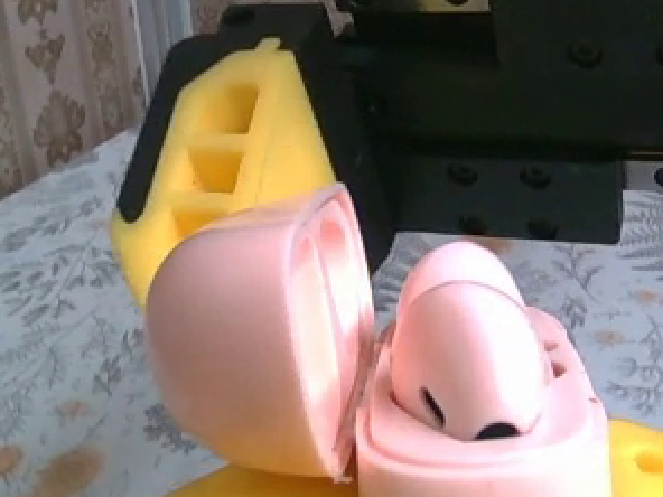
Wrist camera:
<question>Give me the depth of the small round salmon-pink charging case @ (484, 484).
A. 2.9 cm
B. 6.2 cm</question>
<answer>B. 6.2 cm</answer>
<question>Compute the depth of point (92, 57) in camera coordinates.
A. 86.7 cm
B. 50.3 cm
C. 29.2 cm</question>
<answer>A. 86.7 cm</answer>
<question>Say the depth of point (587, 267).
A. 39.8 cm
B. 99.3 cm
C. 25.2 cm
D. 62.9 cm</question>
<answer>D. 62.9 cm</answer>
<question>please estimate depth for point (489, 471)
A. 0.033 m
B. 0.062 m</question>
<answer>B. 0.062 m</answer>
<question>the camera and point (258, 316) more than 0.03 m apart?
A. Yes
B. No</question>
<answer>A. Yes</answer>
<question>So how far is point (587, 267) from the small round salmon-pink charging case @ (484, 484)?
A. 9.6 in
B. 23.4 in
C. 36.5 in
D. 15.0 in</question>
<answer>B. 23.4 in</answer>
